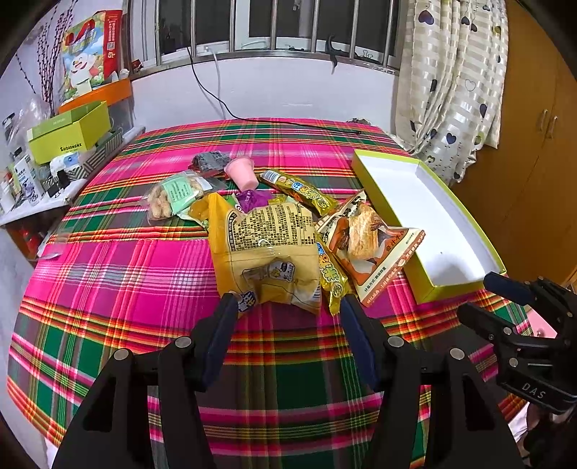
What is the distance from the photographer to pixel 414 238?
0.599ft

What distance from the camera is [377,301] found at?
0.645 ft

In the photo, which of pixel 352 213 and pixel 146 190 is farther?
pixel 146 190

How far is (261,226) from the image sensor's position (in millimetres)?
152

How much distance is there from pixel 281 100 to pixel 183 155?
480mm

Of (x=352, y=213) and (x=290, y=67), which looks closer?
(x=352, y=213)

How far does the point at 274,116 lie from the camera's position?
72.4 centimetres

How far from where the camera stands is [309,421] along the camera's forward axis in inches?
4.85

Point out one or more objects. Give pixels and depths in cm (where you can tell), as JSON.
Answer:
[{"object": "black cable", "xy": [296, 124]}, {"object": "orange-white pastry packet", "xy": [367, 249], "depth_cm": 18.8}, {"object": "green peanut bag", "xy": [173, 195], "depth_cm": 25.0}, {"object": "cluttered shelf", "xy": [68, 137]}, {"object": "pink jelly cup", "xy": [241, 173], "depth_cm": 29.0}, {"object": "yellow chip bag", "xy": [266, 245], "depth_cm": 14.9}]

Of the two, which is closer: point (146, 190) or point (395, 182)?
point (146, 190)

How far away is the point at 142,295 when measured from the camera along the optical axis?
0.186 meters

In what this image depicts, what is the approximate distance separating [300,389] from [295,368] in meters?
0.018

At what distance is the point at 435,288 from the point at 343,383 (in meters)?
0.119

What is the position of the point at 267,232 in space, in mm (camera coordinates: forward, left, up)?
(151, 13, 6)

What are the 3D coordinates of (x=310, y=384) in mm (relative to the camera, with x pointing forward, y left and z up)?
(145, -18, -109)

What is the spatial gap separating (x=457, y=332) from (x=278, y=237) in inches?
8.20

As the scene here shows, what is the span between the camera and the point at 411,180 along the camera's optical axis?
364mm

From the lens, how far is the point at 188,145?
0.432m
